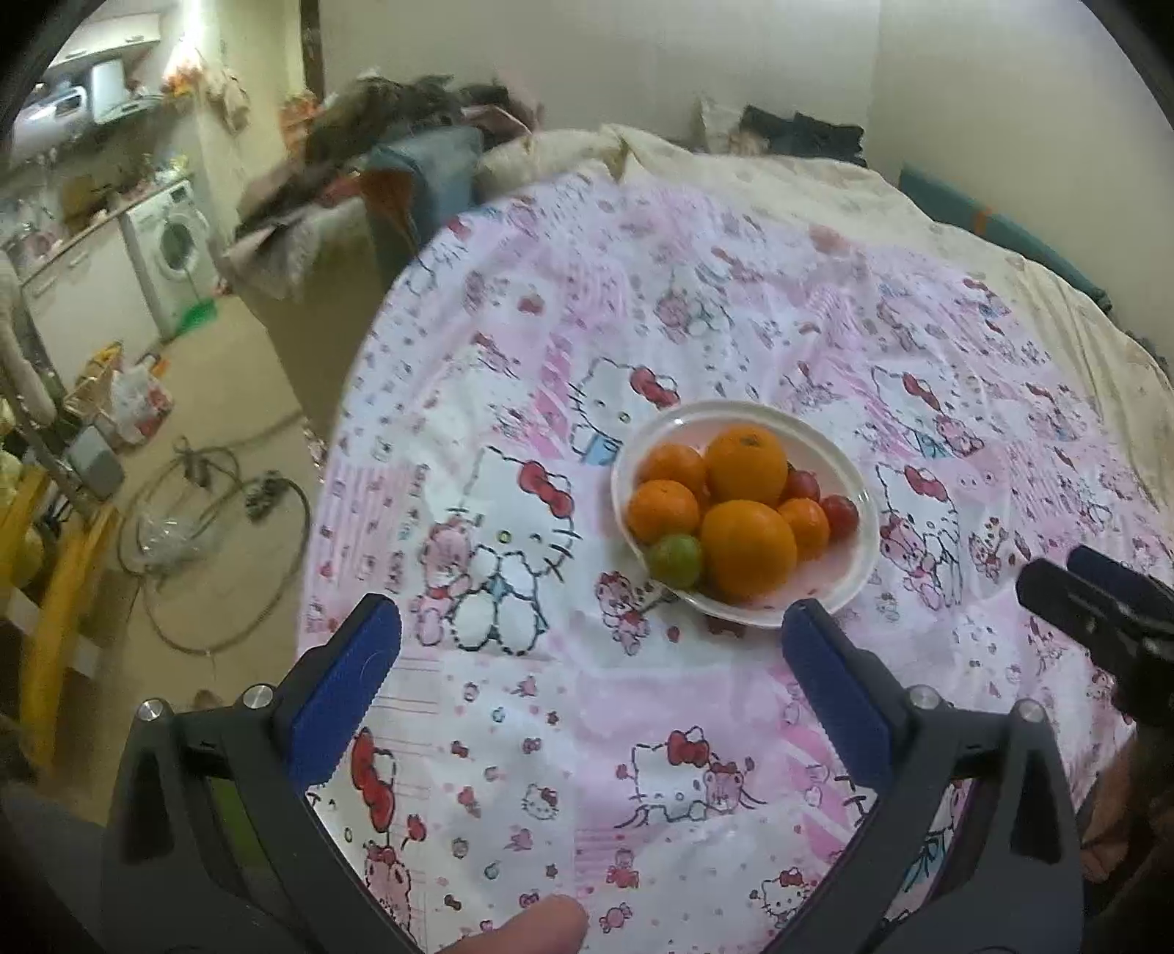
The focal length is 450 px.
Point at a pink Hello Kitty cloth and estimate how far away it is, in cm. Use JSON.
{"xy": [588, 734], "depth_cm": 20.2}
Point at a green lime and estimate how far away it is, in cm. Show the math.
Position in the image: (676, 560)
Endpoints: (649, 573), (703, 553)
Apparent size = √((703 - 649)² + (573 - 553)²) = 58 px
Real size ≈ 3.2 cm
Depth = focal length × real size / apparent size = 450 × 3.2 / 58 = 24.8 cm
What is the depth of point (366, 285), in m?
0.620
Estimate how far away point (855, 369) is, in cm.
43.3
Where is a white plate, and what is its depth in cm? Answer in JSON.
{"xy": [855, 566], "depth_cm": 26.4}
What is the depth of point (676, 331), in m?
0.458
